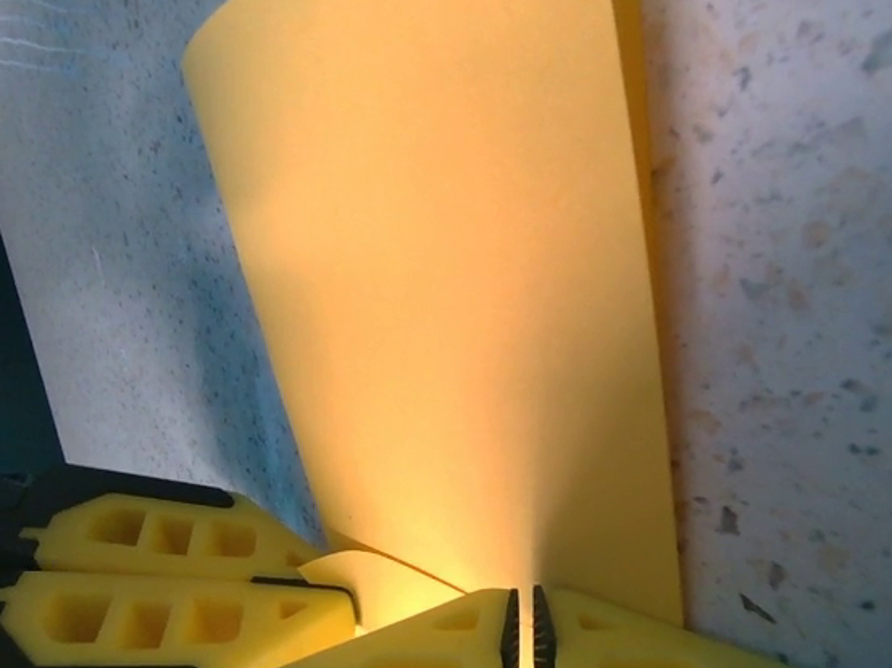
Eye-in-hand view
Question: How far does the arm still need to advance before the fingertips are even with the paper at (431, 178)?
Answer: 0.025 m

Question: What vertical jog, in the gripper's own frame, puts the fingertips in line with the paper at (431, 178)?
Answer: up by 0.059 m

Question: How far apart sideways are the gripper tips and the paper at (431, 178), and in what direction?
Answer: left by 0.014 m

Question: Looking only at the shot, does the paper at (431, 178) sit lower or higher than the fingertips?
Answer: higher

